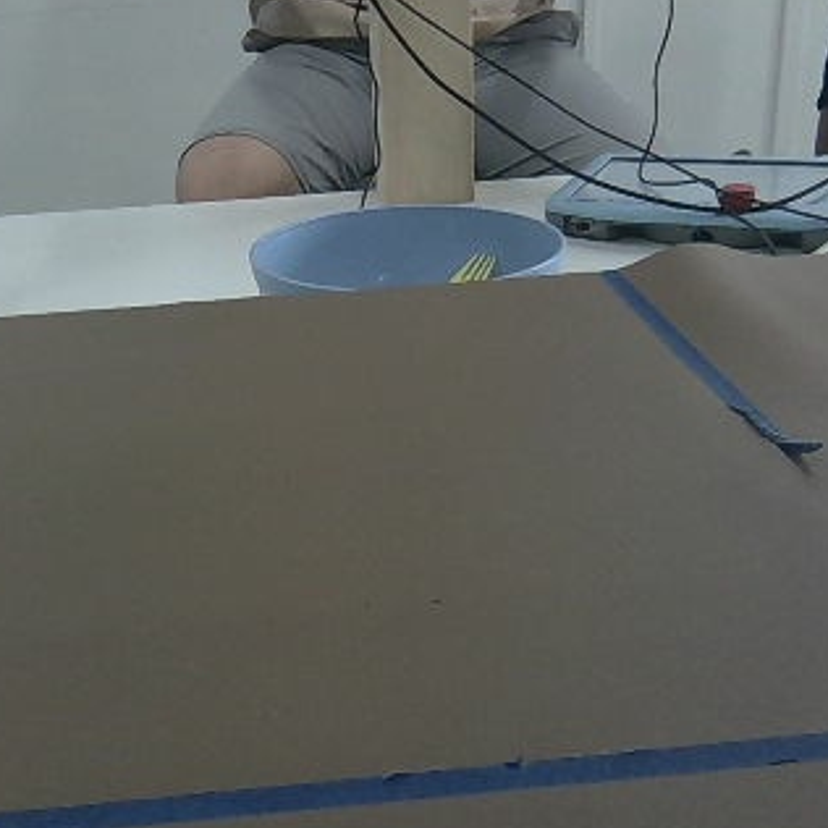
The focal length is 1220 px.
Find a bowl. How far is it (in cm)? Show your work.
Location: (396, 244)
Edges: (249, 260), (560, 231)
Size in pixels = sqrt((560 - 249)^2 + (260 - 231)^2) = 312 px
Physical size ≈ 19.8 cm
Depth = focal length * physical size / size in pixels = 1220 * 19.8 / 312 = 77.4 cm
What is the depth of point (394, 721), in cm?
32.2
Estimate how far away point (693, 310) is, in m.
0.599
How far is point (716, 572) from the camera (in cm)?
38.0
